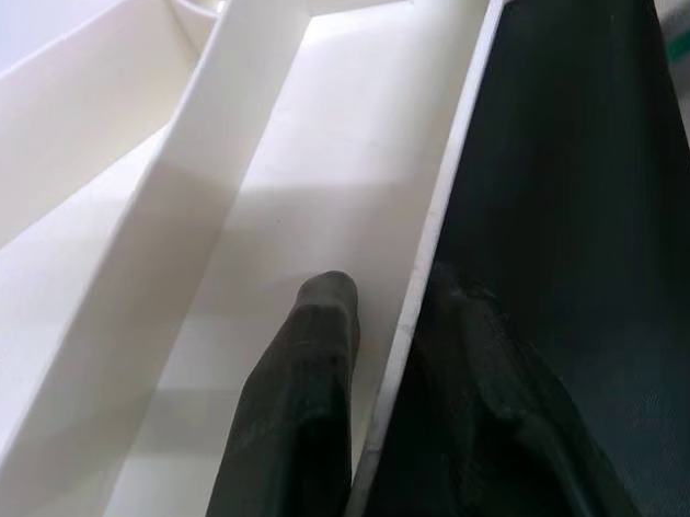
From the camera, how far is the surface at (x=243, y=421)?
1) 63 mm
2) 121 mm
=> 1
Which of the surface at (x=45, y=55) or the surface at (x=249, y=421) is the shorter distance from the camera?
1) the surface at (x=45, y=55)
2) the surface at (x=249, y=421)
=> 2
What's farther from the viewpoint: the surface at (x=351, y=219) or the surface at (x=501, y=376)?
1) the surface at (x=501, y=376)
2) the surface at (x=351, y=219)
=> 2
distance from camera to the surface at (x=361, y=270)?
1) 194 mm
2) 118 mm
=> 2
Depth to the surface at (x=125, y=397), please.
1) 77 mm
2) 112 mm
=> 2
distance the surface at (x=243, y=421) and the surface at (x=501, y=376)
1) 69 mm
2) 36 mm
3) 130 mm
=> 2
